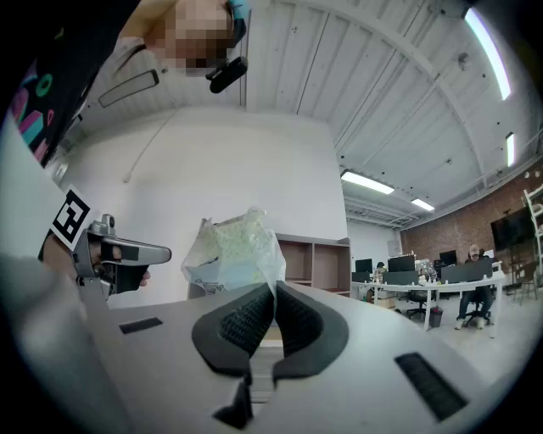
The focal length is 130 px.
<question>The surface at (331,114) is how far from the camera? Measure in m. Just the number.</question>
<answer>1.21</answer>
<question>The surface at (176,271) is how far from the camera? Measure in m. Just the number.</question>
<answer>0.62</answer>
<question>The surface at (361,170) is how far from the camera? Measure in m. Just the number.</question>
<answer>2.01</answer>
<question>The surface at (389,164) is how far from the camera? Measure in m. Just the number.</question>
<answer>1.71</answer>
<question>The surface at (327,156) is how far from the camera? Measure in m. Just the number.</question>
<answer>1.09</answer>
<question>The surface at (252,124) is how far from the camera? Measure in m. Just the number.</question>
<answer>1.09</answer>
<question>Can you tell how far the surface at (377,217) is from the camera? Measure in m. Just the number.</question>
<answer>3.48</answer>
